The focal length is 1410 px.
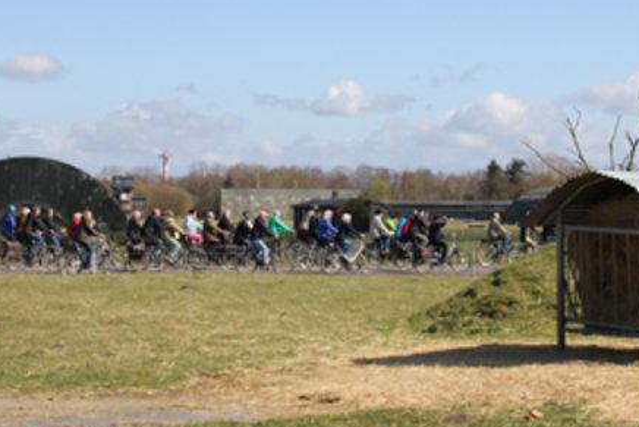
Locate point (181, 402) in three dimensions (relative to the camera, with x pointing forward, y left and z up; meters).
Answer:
(14.53, 1.41, -1.92)

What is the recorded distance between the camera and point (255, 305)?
26.5 meters

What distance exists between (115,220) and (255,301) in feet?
137

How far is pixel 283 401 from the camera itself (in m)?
14.5

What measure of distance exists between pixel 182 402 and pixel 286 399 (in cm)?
106

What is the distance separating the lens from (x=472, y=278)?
35.6 metres

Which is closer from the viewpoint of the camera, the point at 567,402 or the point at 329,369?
the point at 567,402

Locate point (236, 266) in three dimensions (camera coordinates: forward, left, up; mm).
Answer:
(38622, 2250, -1430)

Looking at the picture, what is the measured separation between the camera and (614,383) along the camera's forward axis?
14.9 meters

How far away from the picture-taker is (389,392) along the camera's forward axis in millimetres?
14718

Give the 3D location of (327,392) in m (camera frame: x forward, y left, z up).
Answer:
(14.81, -0.09, -1.86)

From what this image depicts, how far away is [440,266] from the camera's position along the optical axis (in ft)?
132

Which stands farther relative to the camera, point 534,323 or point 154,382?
point 534,323

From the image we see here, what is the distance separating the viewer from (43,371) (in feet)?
55.8

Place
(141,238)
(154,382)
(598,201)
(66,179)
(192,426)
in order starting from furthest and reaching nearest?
(66,179) → (141,238) → (598,201) → (154,382) → (192,426)

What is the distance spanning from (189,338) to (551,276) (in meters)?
6.22

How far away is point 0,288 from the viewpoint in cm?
3034

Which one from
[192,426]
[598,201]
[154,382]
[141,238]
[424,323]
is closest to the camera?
[192,426]

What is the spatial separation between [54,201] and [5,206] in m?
2.66

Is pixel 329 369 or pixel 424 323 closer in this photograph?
pixel 329 369

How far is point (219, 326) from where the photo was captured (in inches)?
884

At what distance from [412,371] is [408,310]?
917 centimetres

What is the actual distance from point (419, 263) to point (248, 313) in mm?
15034
